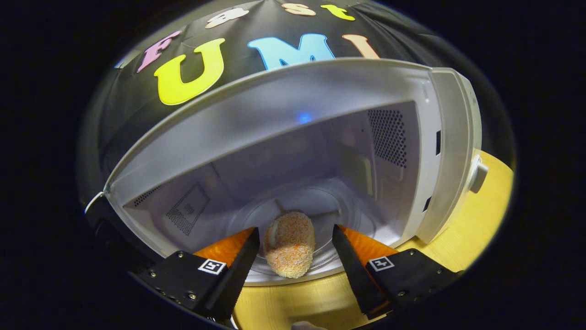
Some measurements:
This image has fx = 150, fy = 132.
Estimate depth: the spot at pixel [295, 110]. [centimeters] ~6.1 centimeters
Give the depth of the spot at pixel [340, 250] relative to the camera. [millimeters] ~109 millimeters
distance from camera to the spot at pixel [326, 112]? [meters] ~0.063 meters
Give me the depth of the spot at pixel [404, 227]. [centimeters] ~12.3 centimeters
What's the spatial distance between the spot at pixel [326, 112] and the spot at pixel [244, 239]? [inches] ~5.1 inches
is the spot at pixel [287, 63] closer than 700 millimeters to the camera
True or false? True
